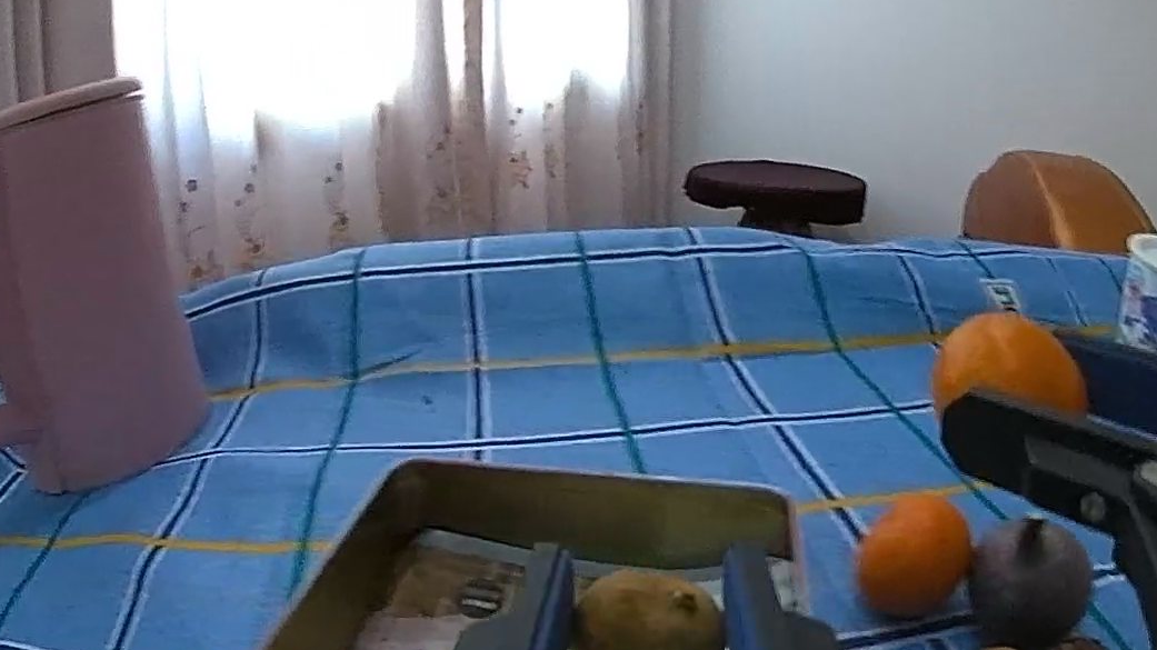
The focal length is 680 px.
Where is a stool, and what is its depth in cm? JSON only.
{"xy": [771, 188], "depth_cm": 200.2}
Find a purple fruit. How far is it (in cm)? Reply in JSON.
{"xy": [1030, 579], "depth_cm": 19.9}
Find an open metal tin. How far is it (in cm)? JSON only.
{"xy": [579, 507], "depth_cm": 24.4}
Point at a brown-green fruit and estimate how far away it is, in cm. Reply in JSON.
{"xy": [651, 630], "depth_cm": 11.6}
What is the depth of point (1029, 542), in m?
0.20
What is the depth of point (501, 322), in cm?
42.3
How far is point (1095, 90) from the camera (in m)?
1.93
